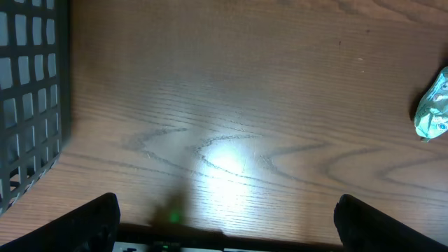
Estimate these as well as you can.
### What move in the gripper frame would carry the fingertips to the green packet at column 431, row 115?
right by 0.275 meters; down by 0.046 meters; forward by 0.206 meters

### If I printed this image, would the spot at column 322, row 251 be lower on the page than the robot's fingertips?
yes

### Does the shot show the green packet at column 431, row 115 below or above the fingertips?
above

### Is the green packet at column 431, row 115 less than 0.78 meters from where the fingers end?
yes

